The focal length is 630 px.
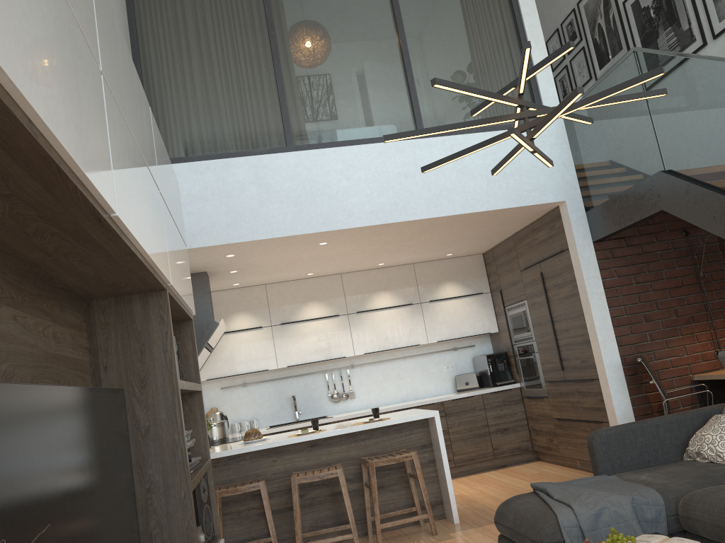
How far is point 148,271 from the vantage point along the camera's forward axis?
213 cm

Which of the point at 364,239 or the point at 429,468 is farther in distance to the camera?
the point at 364,239

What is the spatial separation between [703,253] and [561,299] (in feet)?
4.05

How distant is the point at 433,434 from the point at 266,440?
132cm

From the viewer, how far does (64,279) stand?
6.66 feet

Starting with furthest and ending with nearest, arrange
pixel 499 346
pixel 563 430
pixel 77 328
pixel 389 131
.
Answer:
pixel 499 346 → pixel 563 430 → pixel 389 131 → pixel 77 328

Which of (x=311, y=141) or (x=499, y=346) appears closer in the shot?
(x=311, y=141)

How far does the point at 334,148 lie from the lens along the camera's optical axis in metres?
5.21

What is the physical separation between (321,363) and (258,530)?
8.72 feet

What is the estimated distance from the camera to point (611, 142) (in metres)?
5.03

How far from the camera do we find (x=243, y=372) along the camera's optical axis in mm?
6764

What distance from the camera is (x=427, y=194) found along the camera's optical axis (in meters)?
5.26

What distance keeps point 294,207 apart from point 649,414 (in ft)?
11.1

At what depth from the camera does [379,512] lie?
4918 millimetres

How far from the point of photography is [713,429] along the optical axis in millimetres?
3600

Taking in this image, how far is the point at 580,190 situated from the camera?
219 inches

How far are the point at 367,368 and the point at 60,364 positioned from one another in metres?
5.43

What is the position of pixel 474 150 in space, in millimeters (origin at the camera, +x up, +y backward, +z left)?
(533, -2758, -493)

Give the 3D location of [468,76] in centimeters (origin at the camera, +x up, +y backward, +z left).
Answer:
(174, -559, -94)

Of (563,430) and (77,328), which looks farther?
(563,430)

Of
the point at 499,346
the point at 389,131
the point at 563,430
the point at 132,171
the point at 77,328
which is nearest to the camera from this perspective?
the point at 132,171

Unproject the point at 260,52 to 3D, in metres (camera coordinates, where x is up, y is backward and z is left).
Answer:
(1.86, -5.32, 0.86)

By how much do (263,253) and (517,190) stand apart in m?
2.26
